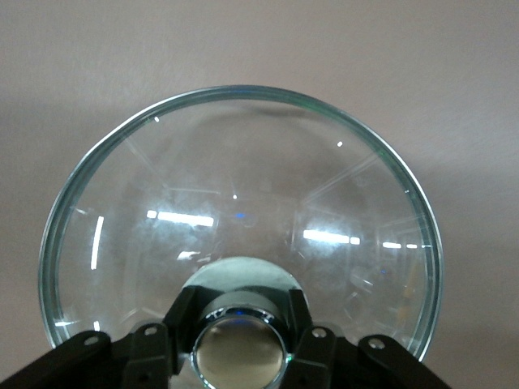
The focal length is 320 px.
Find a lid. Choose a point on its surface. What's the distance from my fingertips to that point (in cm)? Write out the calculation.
Where the fingertips would meet: pixel (242, 316), depth: about 16.4 cm
Lid: pixel (243, 203), depth: about 22.5 cm
Forward = object depth - fingertip depth = 22.5 - 16.4 = 6.1 cm
Right of the fingertips: about -0.3 cm
Down from the fingertips: about -5.8 cm
Straight-line distance = sqrt(forward^2 + right^2 + down^2) = sqrt(6.1^2 + (-0.3)^2 + (-5.8)^2) = 8.4 cm
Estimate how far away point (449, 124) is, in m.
0.223
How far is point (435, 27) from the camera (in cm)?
21.1
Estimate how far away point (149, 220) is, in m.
0.226
